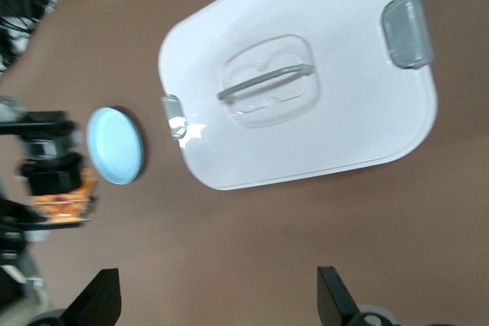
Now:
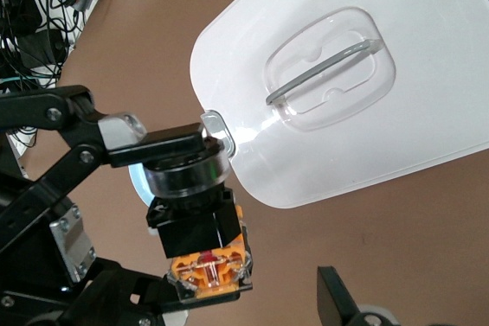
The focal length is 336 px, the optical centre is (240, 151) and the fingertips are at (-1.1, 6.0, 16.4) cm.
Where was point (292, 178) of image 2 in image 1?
[229, 165]
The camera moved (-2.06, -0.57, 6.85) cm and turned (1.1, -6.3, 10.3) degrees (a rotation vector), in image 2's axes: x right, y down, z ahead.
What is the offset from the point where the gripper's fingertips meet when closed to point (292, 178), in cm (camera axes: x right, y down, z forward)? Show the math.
Same point in image 1: (229, 165)
Lens distortion: small
Corrected for the turn = (229, 165) rotated by (-1.1, 6.3, -10.3) degrees = (269, 170)
Parallax in x = 269 - 292 = -23 px
Pixels from centre = 269 - 240 = 29 px
Depth = (focal length · move right - pixels from centre · move ahead) / parallax = (336 · (-2.06) - 29 · 6.85) / (-23) = (-692.16 - 198.65) / (-23) = -890.81 / (-23) = 38.7 cm
Right of the camera = (x - centre x) · depth / focal length = (292 - 240) · 38.7 / 336 = 6.0 cm
Down from the camera = (y - centre y) · depth / focal length = (178 - 151) · 38.7 / 336 = 3.1 cm
From the fingertips = (right, down, depth) - fingertips = (6.0, 3.1, 38.7) - (-1.1, 6.0, 16.4) = (7.1, -2.9, 22.3) cm
If I closed now, would that point be between the fingertips? no
